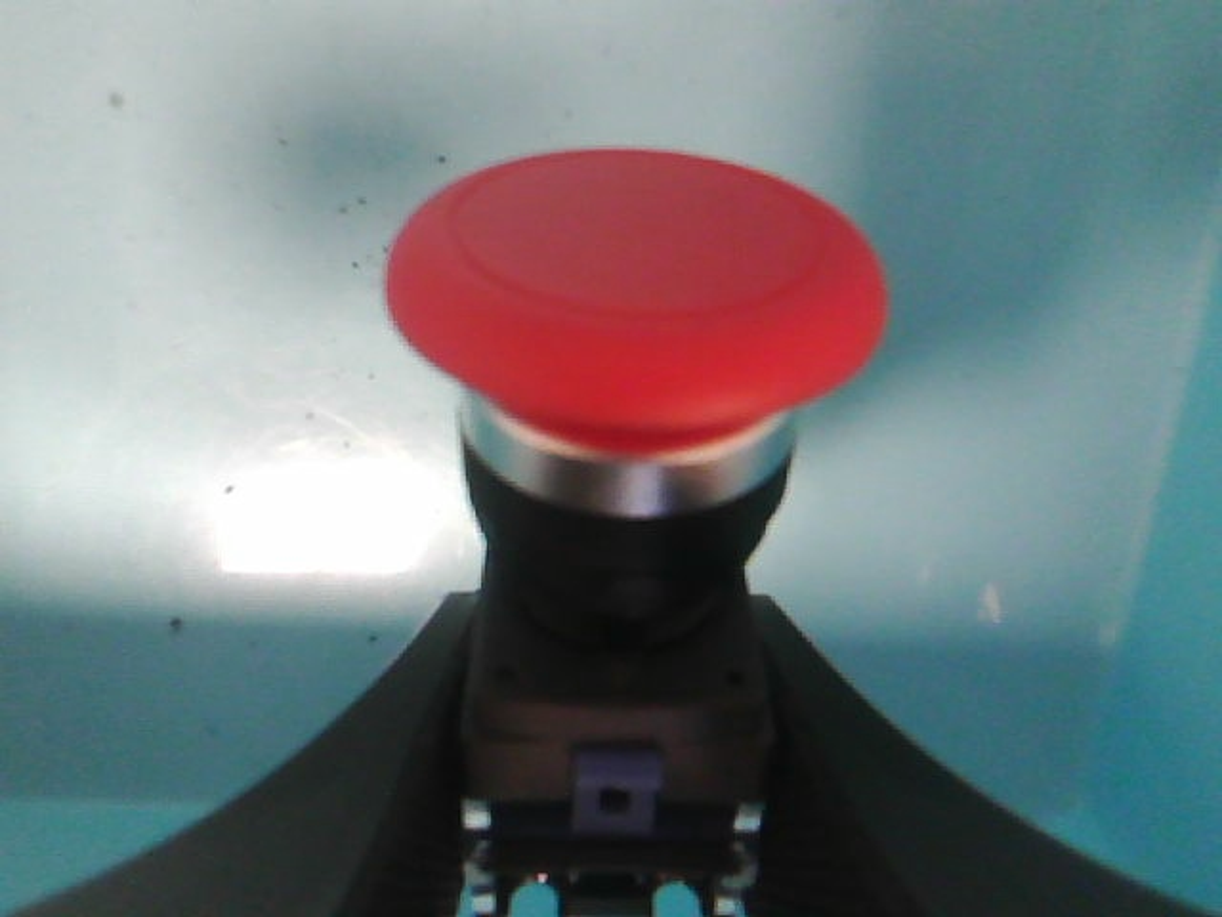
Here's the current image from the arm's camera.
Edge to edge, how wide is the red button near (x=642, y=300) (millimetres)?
approximately 41 millimetres
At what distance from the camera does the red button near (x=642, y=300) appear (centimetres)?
approximately 7.2 centimetres
